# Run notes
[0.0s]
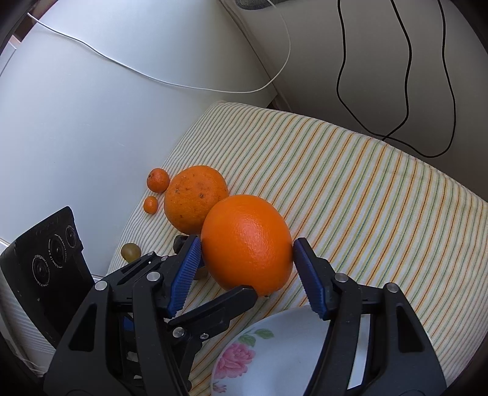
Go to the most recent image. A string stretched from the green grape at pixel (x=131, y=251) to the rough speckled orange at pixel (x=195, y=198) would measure 167mm.
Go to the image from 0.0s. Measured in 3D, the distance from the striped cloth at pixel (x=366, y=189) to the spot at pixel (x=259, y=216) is 97mm.
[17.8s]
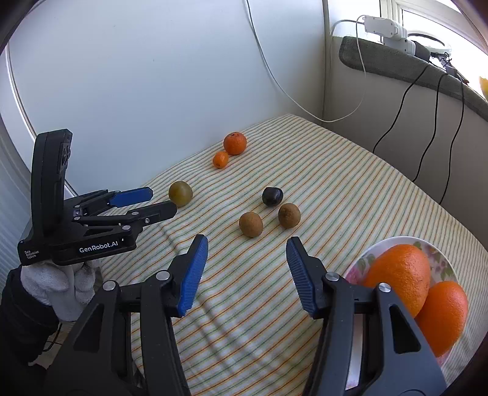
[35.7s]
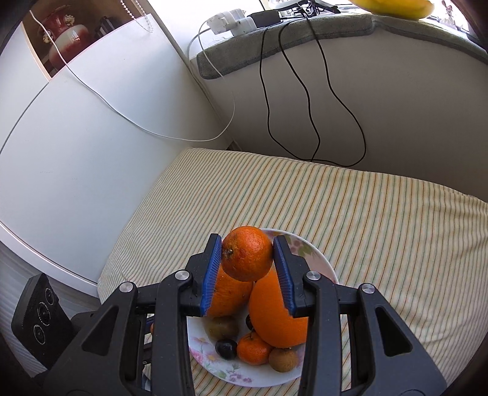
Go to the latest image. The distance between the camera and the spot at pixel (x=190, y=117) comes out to 474mm.
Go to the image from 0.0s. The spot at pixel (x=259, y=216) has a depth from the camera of 109mm.
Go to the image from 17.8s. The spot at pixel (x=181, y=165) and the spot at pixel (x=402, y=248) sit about 327mm from each other.
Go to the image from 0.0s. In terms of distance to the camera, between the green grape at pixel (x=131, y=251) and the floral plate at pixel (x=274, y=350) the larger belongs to the green grape.
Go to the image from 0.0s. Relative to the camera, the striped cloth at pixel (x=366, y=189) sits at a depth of 134mm.
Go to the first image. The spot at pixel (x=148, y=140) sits 283mm from the camera.
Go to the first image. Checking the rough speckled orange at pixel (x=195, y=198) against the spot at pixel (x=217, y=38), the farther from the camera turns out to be the spot at pixel (x=217, y=38).
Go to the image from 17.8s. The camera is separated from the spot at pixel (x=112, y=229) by 116mm.
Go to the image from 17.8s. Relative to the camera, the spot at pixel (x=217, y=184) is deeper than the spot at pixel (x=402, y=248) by 165mm.
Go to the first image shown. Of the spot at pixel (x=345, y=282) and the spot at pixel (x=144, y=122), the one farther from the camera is the spot at pixel (x=144, y=122).
